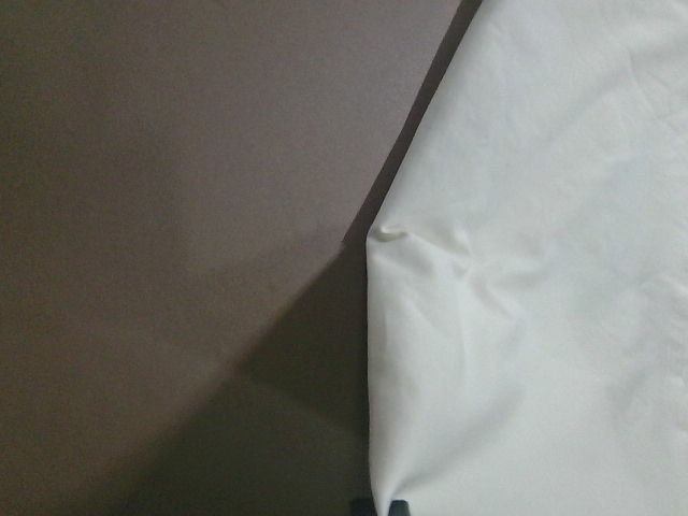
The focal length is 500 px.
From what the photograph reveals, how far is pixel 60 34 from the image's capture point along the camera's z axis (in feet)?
0.594

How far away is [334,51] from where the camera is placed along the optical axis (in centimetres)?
22.5

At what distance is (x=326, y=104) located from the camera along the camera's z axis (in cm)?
22.3

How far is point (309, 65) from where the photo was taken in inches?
8.70

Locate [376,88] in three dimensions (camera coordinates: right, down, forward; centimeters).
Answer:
(1.5, -8.0, 23.1)

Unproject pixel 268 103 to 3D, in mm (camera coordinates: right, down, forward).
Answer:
(-33, -67, 214)

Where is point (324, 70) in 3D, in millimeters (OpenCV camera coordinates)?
(-9, -85, 223)

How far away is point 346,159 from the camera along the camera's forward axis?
0.741ft

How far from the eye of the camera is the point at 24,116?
0.175m

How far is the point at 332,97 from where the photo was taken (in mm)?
224

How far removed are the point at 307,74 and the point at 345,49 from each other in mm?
22

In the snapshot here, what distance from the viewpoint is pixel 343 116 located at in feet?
0.740

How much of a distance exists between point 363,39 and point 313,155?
2.39 inches

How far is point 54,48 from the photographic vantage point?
18.0cm
